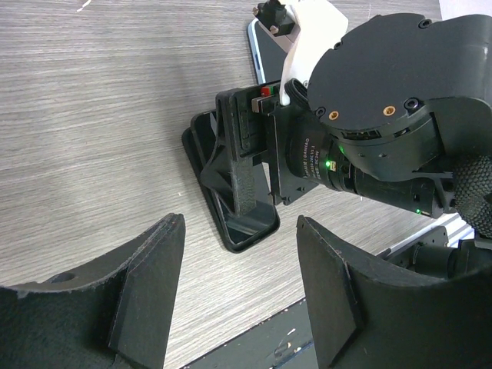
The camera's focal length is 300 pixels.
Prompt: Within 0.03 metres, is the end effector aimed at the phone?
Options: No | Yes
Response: No

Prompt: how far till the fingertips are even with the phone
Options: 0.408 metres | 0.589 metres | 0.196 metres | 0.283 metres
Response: 0.283 metres

